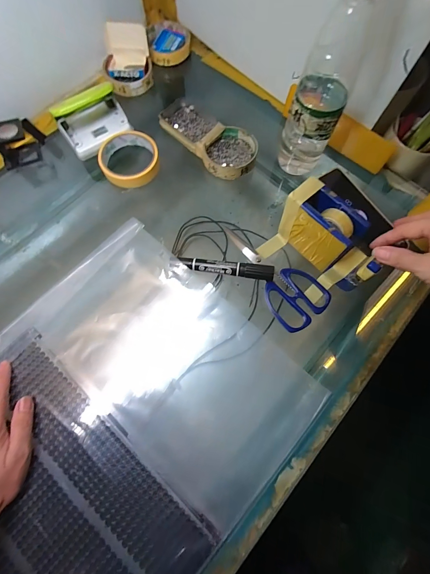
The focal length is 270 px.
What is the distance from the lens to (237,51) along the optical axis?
0.536 meters

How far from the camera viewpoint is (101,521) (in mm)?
299

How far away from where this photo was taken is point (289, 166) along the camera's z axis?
0.444 m

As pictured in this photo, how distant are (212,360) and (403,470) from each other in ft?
3.178

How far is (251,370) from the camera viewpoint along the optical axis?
19.33 inches

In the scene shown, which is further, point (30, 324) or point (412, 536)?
point (412, 536)

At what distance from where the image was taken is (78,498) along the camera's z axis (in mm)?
306

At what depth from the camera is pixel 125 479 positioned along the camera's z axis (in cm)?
31.2

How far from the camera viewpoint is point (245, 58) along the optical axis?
1.774 ft

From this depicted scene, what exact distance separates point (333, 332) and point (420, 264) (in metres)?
0.301

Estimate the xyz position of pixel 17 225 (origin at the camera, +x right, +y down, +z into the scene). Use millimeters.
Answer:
(-410, -128, 581)

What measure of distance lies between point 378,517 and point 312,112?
1.285 metres

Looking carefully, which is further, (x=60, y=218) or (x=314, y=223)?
(x=60, y=218)

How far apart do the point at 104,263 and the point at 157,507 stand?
0.296 m

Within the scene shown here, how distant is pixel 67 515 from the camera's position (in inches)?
11.94

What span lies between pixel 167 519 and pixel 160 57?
0.695m

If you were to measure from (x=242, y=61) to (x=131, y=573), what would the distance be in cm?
80.2

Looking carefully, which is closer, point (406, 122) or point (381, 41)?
point (381, 41)

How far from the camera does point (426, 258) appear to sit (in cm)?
25.1

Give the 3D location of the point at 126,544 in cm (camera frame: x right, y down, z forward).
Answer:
(-9.5, 27.6, 29.2)

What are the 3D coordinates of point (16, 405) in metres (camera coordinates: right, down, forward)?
(-0.230, 0.138, 0.322)

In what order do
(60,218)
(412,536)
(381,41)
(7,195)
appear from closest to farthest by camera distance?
(381,41) < (7,195) < (60,218) < (412,536)

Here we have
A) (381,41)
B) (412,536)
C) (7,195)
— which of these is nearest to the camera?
(381,41)
